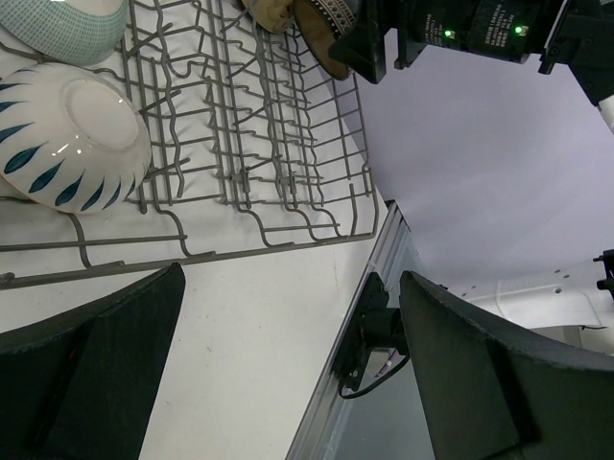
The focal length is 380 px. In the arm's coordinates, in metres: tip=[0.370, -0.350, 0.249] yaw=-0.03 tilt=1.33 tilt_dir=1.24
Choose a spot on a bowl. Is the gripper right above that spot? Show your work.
Bowl: at (75, 146)
Spot straight below the gripper: (68, 308)
Offset right in the picture ≈ -0.040 m
Offset up in the picture ≈ 0.097 m
Picture right, in the arm's axes = (cos(yaw), sin(yaw)) = (cos(-0.03), sin(-0.03)) = (1.000, -0.030)
Picture up, in the arm's axes = (-sin(yaw), cos(yaw)) = (0.030, 1.000)
Move = offset right * picture right + offset up * picture up = -0.040 * (1.000, -0.030) + 0.097 * (0.030, 1.000) = (-0.037, 0.098) m
Target = tip + move = (0.370, -0.350) + (-0.037, 0.098) = (0.333, -0.252) m
Distance to move = sqrt((-0.037)^2 + 0.098^2) = 0.105 m
Lined up (within 0.02 m)? 0.105 >= 0.02, so no
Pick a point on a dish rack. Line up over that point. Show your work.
Dish rack: at (297, 172)
Spot straight below the gripper: (68, 308)
Offset right in the picture ≈ 0.253 m
Offset up in the picture ≈ 0.214 m
Picture right, in the arm's axes = (cos(yaw), sin(yaw)) = (cos(-0.03), sin(-0.03)) = (1.000, -0.030)
Picture up, in the arm's axes = (-sin(yaw), cos(yaw)) = (0.030, 1.000)
Move = offset right * picture right + offset up * picture up = 0.253 * (1.000, -0.030) + 0.214 * (0.030, 1.000) = (0.259, 0.206) m
Target = tip + move = (0.370, -0.350) + (0.259, 0.206) = (0.629, -0.144) m
Distance to move = sqrt(0.259^2 + 0.206^2) = 0.331 m
Lined up already (within 0.02 m)? 0.331 >= 0.02, so no
